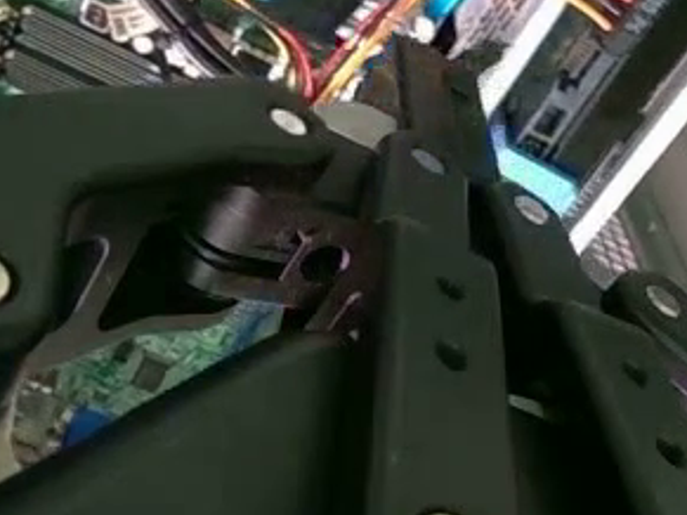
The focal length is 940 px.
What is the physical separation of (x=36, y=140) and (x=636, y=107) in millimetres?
162

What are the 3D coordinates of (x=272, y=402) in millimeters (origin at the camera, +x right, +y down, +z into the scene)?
(-6, 12, 80)

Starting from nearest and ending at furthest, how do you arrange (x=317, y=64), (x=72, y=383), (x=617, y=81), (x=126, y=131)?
(x=126, y=131) → (x=617, y=81) → (x=317, y=64) → (x=72, y=383)

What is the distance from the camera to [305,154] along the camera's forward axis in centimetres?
11.5

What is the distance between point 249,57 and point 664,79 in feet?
0.593

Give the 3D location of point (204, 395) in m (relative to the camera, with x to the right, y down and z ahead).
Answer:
(-0.011, 0.011, 0.078)

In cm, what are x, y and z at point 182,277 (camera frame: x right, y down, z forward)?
(-1.9, 0.2, 10.9)

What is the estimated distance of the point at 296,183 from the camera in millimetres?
114

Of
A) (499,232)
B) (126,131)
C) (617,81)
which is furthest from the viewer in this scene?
(617,81)

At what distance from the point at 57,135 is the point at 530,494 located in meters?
0.055

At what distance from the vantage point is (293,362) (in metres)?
0.085

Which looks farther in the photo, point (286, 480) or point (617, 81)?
point (617, 81)

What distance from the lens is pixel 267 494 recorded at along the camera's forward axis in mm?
72

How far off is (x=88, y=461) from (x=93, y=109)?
4.1 centimetres

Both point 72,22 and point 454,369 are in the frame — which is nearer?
point 454,369

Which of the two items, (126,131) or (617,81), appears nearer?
(126,131)

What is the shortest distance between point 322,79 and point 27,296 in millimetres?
238

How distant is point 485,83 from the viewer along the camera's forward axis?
0.228 m

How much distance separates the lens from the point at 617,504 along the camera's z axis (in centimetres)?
8.1

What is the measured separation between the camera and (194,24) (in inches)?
11.32

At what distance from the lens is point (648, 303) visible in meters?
0.118

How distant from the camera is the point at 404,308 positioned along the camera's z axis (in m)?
0.086

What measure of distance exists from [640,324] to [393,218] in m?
0.035
